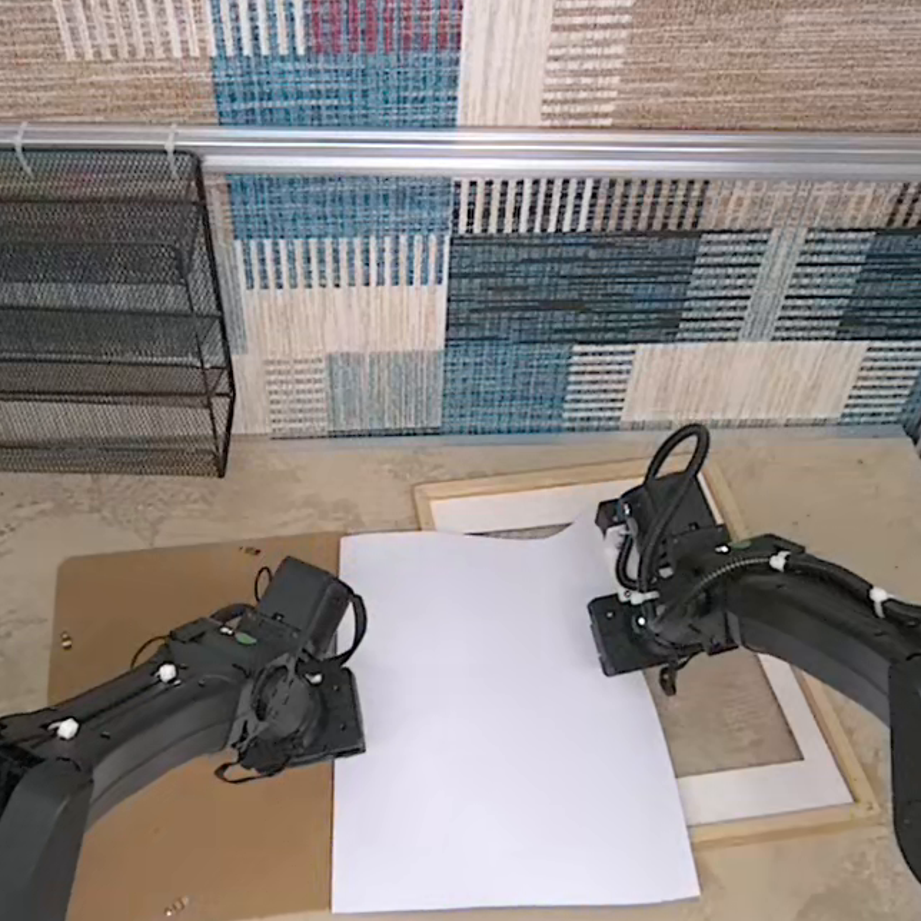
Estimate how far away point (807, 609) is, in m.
0.661
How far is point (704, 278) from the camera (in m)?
1.131
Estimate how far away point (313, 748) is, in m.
0.852
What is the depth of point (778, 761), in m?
0.987
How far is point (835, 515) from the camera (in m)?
1.158
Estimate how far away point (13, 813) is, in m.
0.494
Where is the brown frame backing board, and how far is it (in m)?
(120, 595), 1.131 m
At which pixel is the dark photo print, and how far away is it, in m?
(499, 768), 0.957 m
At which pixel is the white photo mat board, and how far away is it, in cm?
(715, 797), 97.1 cm
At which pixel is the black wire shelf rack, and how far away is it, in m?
(10, 309), 1.126 m
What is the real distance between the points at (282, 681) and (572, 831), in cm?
35.8
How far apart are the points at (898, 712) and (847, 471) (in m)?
0.733
